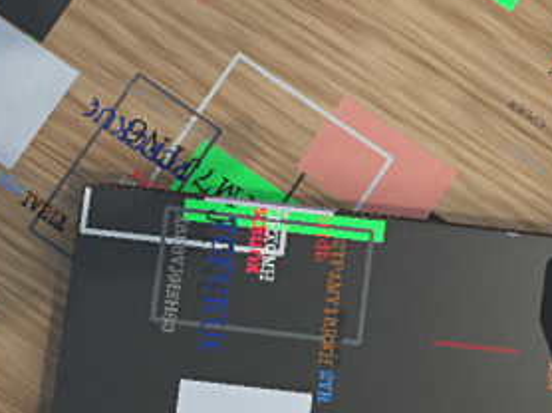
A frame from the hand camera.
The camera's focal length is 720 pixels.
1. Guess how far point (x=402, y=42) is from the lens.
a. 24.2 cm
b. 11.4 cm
a.
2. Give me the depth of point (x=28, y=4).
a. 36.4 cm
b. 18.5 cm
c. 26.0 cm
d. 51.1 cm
c.
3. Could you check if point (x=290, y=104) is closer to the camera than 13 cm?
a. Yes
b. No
b.
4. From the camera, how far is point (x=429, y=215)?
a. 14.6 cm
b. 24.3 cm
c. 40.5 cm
b.
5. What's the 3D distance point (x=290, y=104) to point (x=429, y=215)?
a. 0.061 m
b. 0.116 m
a.
